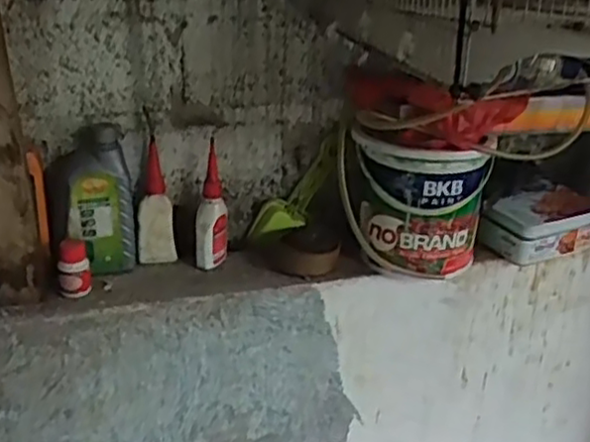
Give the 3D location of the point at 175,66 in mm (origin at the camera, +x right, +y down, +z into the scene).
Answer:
(-164, -211, 961)

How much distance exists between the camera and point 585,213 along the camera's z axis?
3.661ft

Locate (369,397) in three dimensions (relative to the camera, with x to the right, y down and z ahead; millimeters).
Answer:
(118, 280, 1120)

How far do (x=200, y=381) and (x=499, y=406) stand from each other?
554mm

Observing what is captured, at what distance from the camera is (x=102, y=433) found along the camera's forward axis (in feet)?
3.28

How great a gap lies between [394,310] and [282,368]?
18.9 centimetres

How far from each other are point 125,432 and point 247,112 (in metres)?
0.50

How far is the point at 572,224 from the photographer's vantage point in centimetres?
110.2

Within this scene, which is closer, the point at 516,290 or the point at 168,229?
the point at 168,229

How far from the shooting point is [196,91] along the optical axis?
3.227 ft

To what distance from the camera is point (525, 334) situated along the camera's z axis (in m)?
1.17

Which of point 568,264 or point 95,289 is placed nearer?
point 95,289

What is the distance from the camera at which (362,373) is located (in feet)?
3.61

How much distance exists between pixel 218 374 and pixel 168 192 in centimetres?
27.6

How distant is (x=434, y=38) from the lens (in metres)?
0.61

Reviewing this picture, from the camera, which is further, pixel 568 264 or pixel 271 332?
pixel 568 264

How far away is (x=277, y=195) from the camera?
42.77 inches

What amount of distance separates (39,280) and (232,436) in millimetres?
380

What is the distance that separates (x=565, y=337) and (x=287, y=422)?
1.632 ft

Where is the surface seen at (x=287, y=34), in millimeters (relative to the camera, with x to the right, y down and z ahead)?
(-11, -262, 989)

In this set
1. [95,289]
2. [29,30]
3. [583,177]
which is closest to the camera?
[29,30]

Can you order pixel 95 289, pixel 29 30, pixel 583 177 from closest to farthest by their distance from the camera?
pixel 29 30 → pixel 95 289 → pixel 583 177

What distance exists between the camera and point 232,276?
3.329 ft
